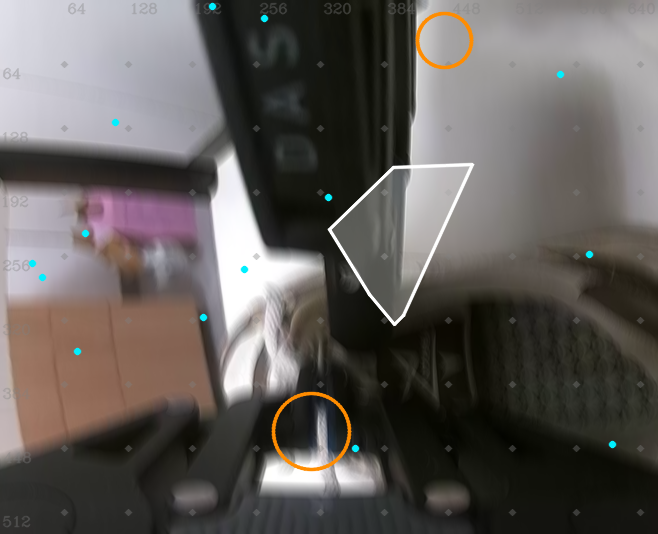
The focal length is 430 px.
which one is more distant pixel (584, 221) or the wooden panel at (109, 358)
wooden panel at (109, 358)

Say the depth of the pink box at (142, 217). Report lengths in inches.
40.1

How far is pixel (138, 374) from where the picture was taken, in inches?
34.1

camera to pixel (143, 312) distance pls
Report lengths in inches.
36.6

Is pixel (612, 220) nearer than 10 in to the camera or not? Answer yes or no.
Yes.

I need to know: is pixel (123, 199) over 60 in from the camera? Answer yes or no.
No.

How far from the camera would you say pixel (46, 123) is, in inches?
27.7

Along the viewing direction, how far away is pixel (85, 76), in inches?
24.9

